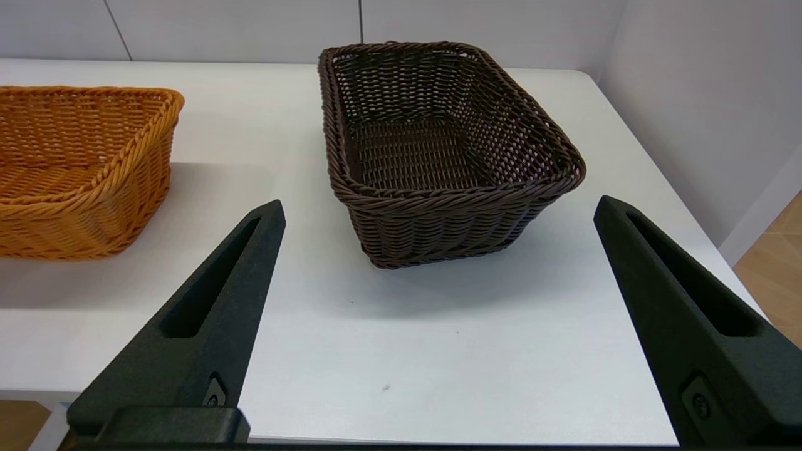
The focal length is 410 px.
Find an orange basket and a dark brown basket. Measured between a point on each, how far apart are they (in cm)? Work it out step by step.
Orange basket: at (84, 135), depth ~ 46.7 cm
Dark brown basket: at (452, 155), depth ~ 50.7 cm
Difference in the image plane ~ 43.3 cm
Depth difference = 50.7 - 46.7 = 4.0 cm
Straight-line distance = sqrt(difference in the image plane**2 + depth difference**2) = sqrt(43.3**2 + 4.0**2) = 43.5 cm
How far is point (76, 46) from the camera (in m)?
0.73
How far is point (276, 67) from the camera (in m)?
0.74
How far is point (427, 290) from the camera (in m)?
0.36
